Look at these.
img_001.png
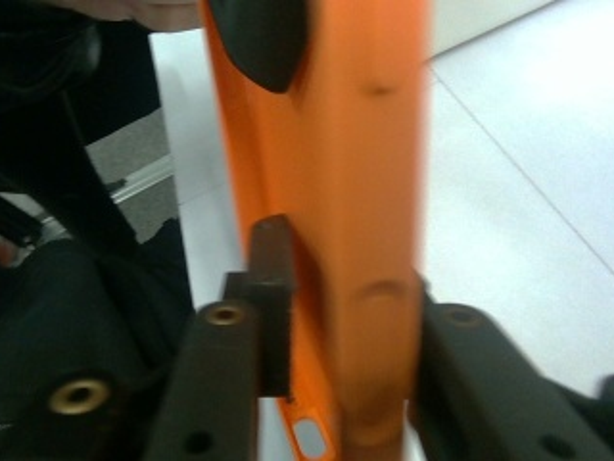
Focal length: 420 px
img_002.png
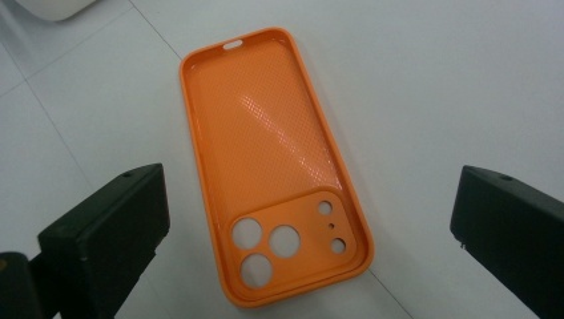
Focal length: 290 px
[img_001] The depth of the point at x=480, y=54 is 11 inches.
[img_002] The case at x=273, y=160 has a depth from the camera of 6 inches.
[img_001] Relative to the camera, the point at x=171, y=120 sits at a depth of 14 inches.
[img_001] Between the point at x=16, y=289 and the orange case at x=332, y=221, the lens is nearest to the orange case at x=332, y=221.
